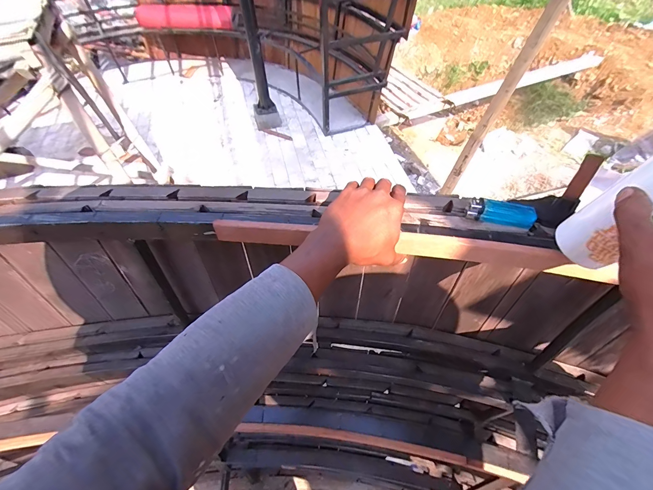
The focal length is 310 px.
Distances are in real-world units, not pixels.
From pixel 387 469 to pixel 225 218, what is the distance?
1149 mm

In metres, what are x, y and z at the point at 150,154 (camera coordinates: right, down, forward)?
(-1.113, -0.572, 1.931)

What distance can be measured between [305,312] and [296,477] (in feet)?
3.719

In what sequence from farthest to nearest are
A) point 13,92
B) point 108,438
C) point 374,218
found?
1. point 13,92
2. point 374,218
3. point 108,438

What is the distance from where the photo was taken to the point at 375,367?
0.626 metres

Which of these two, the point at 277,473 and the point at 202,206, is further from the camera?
the point at 277,473

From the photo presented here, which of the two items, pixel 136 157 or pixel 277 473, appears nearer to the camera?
pixel 277 473

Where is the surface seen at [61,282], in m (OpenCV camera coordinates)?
(-0.479, 0.067, 0.551)

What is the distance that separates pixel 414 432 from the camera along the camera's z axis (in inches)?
29.78

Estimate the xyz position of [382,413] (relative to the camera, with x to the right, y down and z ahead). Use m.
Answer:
(0.142, 0.429, 0.779)

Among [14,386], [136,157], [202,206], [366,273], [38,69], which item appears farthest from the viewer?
[136,157]

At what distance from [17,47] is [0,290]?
3.327 feet

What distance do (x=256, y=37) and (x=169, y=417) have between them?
2.517 metres

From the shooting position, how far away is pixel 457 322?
58.4 centimetres

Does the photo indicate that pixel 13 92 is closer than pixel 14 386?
No

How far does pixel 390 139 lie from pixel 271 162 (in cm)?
109.2

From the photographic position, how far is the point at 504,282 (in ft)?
1.606

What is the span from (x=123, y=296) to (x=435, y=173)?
227.6cm

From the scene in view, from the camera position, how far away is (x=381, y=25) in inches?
93.88

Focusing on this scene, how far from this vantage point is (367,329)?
62.0 centimetres

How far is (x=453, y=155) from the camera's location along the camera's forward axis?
256.9 centimetres

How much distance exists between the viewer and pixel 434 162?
2.477 metres

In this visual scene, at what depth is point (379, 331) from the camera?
0.619m
